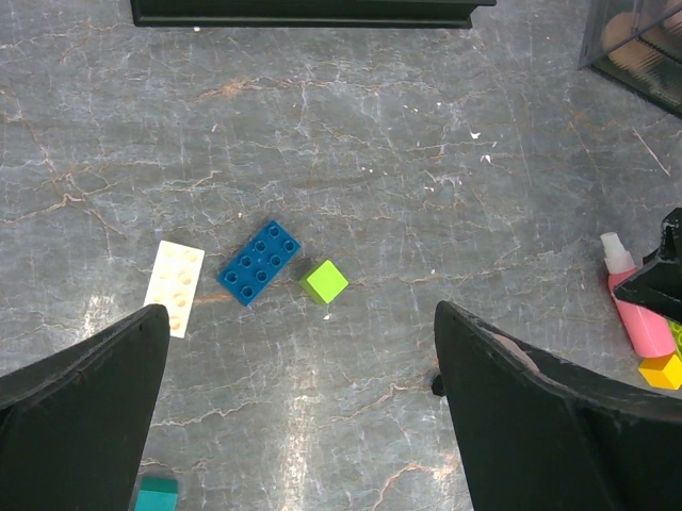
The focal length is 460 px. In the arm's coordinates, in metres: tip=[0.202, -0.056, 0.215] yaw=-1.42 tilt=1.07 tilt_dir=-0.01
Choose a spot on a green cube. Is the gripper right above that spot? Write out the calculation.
Green cube: at (325, 282)
Spot straight below the gripper: (224, 324)
Offset right in the picture ≈ 0.071 m
Offset up in the picture ≈ 0.031 m
Picture right, in the arm's axes = (cos(yaw), sin(yaw)) = (cos(-1.42), sin(-1.42)) = (0.150, -0.989)
Picture up, in the arm's axes = (-sin(yaw), cos(yaw)) = (0.989, 0.150)
Move = offset right * picture right + offset up * picture up = 0.071 * (0.150, -0.989) + 0.031 * (0.989, 0.150) = (0.041, -0.066) m
Target = tip + move = (0.202, -0.056) + (0.041, -0.066) = (0.243, -0.122) m
Distance to move = sqrt(0.041^2 + (-0.066)^2) = 0.078 m
Lined up (within 0.02 m)? 0.078 >= 0.02, so no
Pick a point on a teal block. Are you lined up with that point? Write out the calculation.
Teal block: at (156, 489)
Spot straight below the gripper: (224, 324)
Offset right in the picture ≈ -0.046 m
Offset up in the picture ≈ -0.108 m
Picture right, in the arm's axes = (cos(yaw), sin(yaw)) = (cos(-1.42), sin(-1.42)) = (0.150, -0.989)
Picture up, in the arm's axes = (-sin(yaw), cos(yaw)) = (0.989, 0.150)
Move = offset right * picture right + offset up * picture up = -0.046 * (0.150, -0.989) + (-0.108) * (0.989, 0.150) = (-0.114, 0.029) m
Target = tip + move = (0.202, -0.056) + (-0.114, 0.029) = (0.088, -0.027) m
Distance to move = sqrt((-0.114)^2 + 0.029^2) = 0.118 m
Lined up (within 0.02 m)? 0.118 >= 0.02, so no
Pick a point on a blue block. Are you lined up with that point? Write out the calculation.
Blue block: at (246, 276)
Spot straight below the gripper: (224, 324)
Offset right in the picture ≈ 0.015 m
Offset up in the picture ≈ 0.036 m
Picture right, in the arm's axes = (cos(yaw), sin(yaw)) = (cos(-1.42), sin(-1.42)) = (0.150, -0.989)
Picture up, in the arm's axes = (-sin(yaw), cos(yaw)) = (0.989, 0.150)
Move = offset right * picture right + offset up * picture up = 0.015 * (0.150, -0.989) + 0.036 * (0.989, 0.150) = (0.038, -0.009) m
Target = tip + move = (0.202, -0.056) + (0.038, -0.009) = (0.240, -0.065) m
Distance to move = sqrt(0.038^2 + (-0.009)^2) = 0.039 m
Lined up (within 0.02 m)? 0.039 >= 0.02, so no
